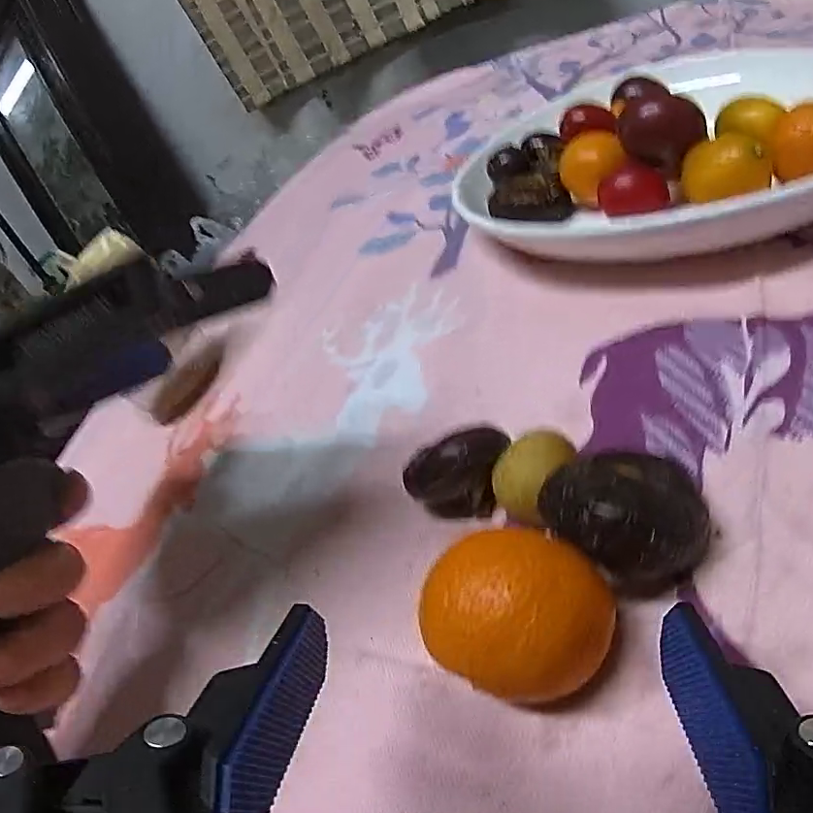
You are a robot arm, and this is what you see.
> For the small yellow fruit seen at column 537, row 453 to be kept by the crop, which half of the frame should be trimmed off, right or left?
left
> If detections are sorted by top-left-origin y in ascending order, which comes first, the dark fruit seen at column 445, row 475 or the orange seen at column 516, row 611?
the dark fruit
